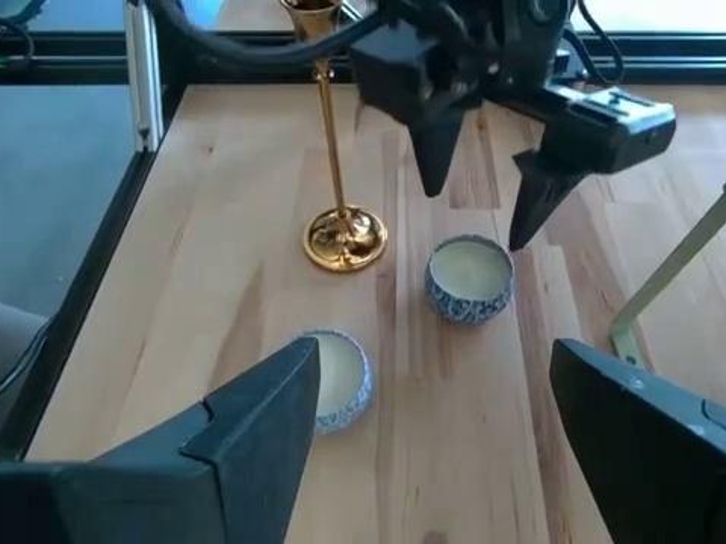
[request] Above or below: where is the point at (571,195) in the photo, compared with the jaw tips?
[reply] Above.
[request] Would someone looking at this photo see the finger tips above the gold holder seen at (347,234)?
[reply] No.
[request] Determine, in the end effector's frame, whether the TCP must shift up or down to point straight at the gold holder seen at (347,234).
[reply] Down.
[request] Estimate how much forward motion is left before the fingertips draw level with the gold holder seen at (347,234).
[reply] 27.4 centimeters.
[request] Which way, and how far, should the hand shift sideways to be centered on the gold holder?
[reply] Left: 5.2 centimeters.
